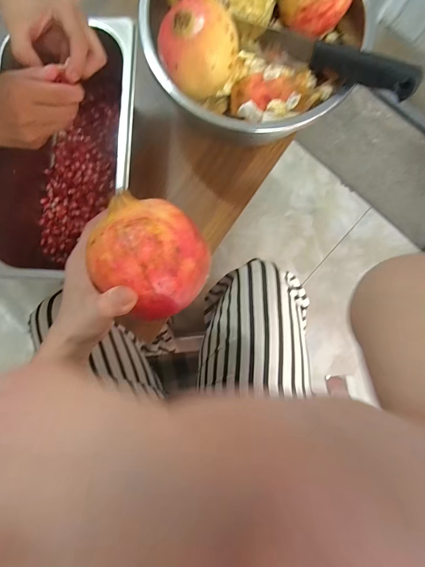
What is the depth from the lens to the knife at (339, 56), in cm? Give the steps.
Edges: (238, 29), (419, 86)
Real size parallel to the image plane ≈ 21.7 cm
Size in pixels = √((419 - 238)² + (86 - 29)²) = 190 px
Focal length ≈ 290 px
Depth = focal length × real size / size in pixels = 290 × 21.7 / 190 = 33.1 cm
